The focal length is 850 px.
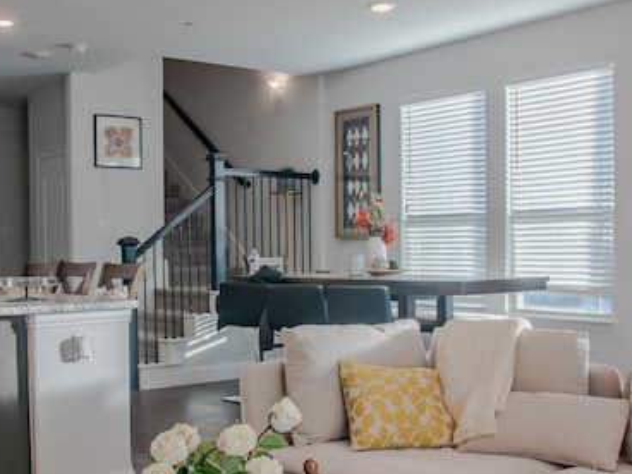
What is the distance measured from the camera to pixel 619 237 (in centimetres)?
569

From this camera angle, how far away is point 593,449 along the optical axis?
2838 millimetres

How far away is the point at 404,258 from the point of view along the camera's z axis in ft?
23.6

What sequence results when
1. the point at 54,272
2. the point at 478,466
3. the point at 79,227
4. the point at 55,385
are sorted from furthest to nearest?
1. the point at 79,227
2. the point at 54,272
3. the point at 55,385
4. the point at 478,466

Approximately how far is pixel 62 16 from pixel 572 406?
13.4 feet

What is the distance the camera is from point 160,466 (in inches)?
62.2

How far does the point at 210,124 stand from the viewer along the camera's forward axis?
8.88 m

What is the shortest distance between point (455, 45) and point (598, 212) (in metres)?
1.75

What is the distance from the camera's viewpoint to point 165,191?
8986 mm

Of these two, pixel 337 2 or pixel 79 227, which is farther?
pixel 79 227

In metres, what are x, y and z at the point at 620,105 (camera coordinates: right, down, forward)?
(1.94, -0.83, 5.69)

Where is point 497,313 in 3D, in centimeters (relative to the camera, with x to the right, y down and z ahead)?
(135, 58, 649)

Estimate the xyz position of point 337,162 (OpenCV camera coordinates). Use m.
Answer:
(0.19, -0.66, 7.73)

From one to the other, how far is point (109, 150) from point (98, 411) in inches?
171

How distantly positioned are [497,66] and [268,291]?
2578mm

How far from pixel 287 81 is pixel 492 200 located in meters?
2.58

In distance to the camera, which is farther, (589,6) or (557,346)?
(589,6)

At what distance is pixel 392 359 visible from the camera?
344 cm

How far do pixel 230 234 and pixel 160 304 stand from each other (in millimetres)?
970

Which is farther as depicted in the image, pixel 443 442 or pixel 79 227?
pixel 79 227

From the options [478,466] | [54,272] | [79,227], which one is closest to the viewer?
[478,466]

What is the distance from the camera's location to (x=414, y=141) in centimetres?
706

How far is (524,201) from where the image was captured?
6.28m
